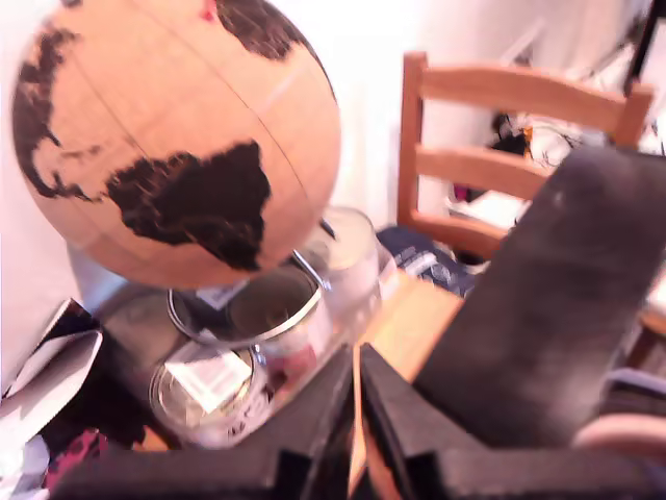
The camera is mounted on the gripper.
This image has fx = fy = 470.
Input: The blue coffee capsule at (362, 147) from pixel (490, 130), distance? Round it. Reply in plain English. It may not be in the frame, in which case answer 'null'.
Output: null
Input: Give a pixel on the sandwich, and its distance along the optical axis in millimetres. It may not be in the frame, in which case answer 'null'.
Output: null
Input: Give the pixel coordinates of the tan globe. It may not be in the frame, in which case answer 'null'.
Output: (176, 134)
